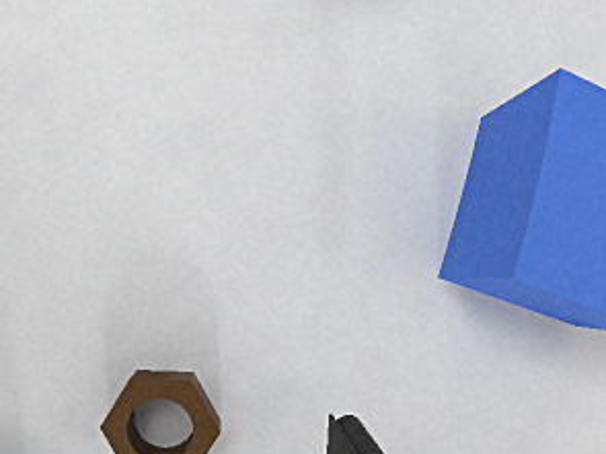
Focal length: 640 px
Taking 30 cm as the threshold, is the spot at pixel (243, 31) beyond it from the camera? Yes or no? No
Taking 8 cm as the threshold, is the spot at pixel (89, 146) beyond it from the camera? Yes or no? Yes
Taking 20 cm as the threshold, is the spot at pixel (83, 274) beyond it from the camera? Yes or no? No
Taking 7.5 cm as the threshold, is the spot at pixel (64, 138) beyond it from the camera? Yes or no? Yes
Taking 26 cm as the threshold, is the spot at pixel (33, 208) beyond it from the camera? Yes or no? No
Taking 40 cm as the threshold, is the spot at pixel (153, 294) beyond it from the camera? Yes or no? No
